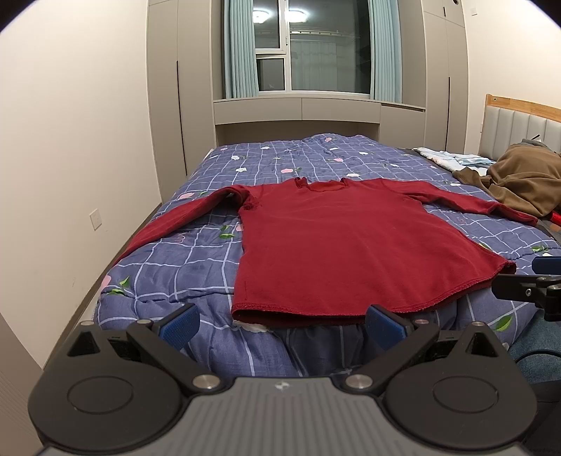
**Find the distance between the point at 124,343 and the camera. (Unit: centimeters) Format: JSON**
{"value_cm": 7.9}

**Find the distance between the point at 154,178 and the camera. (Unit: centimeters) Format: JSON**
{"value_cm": 190.5}

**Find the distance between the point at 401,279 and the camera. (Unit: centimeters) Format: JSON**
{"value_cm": 30.0}

